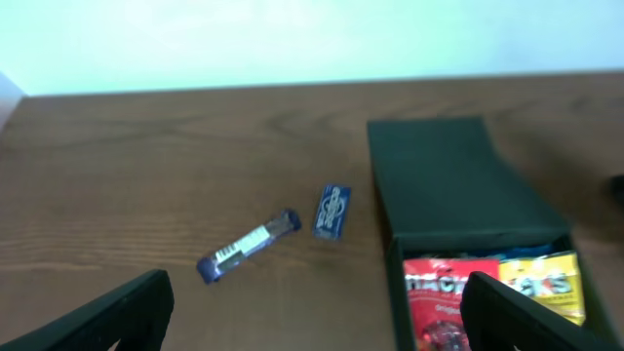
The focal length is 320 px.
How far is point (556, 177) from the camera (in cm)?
47.5
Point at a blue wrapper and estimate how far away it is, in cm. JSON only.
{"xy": [336, 194], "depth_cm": 45.4}
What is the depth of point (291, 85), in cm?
61.0
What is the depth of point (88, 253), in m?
0.450
